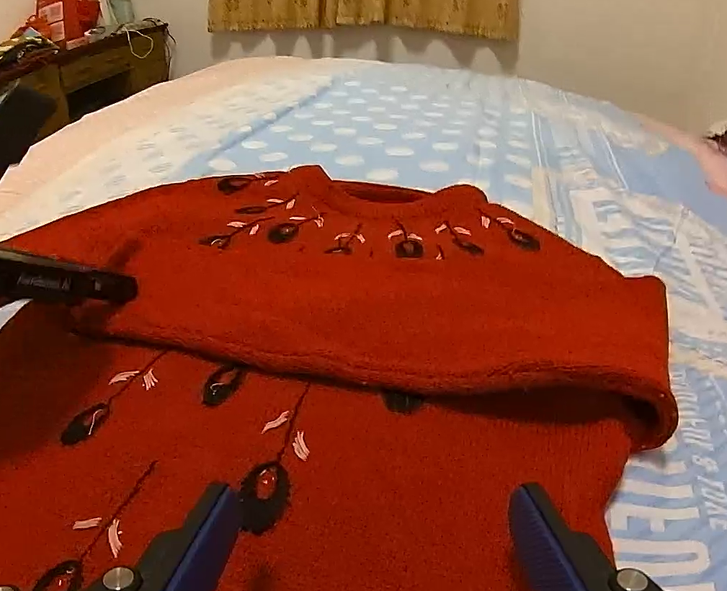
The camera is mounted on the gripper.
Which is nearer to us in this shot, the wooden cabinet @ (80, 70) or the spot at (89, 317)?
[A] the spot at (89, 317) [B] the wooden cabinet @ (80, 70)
A
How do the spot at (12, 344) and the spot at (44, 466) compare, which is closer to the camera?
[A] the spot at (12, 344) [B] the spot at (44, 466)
B
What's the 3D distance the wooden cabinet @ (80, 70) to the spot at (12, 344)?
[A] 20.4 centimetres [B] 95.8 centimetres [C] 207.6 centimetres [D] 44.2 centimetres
C
